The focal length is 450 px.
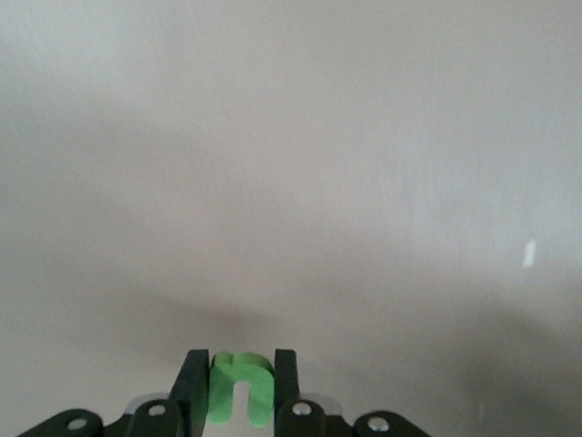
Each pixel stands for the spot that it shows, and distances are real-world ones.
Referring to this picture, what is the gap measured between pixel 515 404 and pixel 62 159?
0.225 m

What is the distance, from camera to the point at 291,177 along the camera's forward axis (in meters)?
0.185

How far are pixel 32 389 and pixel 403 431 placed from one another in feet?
0.524

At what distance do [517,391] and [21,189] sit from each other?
23.2 centimetres

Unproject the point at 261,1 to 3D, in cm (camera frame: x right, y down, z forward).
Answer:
(-1.2, -8.5, 17.6)

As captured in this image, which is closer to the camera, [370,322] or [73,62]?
[73,62]

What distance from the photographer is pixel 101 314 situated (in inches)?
7.24

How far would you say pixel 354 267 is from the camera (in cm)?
19.1

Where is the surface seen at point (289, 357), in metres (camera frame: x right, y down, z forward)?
(-0.001, 0.047, 0.152)

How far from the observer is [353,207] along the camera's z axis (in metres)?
0.188

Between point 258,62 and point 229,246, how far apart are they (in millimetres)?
75

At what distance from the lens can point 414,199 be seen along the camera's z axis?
7.50 inches

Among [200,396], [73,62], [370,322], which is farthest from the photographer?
[370,322]

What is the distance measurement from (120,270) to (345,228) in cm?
9.6

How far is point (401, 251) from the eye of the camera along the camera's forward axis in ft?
0.631

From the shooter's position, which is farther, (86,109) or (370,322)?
(370,322)

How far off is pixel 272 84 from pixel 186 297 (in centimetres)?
9.5

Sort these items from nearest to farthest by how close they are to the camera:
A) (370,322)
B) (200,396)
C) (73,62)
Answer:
(200,396), (73,62), (370,322)

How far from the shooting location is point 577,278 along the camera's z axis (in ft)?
0.660

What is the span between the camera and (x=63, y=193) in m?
0.177

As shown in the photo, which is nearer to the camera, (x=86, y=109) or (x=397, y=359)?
(x=86, y=109)

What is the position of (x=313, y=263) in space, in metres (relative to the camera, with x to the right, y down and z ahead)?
(0.009, 0.019, 0.190)

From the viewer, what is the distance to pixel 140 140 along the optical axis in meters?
0.177
